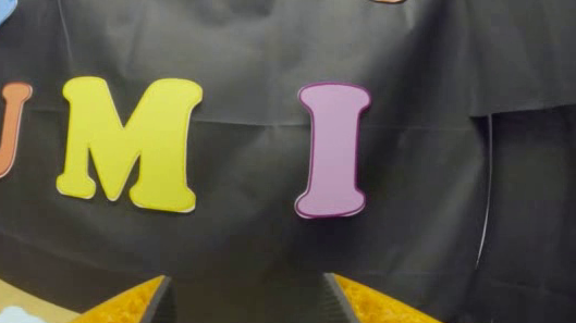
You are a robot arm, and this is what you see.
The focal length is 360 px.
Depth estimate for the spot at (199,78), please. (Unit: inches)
29.3
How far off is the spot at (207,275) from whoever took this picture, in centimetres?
74.9
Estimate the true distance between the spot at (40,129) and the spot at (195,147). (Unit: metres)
0.416
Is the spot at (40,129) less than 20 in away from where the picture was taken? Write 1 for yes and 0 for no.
0
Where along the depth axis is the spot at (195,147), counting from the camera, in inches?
29.3
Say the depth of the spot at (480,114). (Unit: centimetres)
86.4
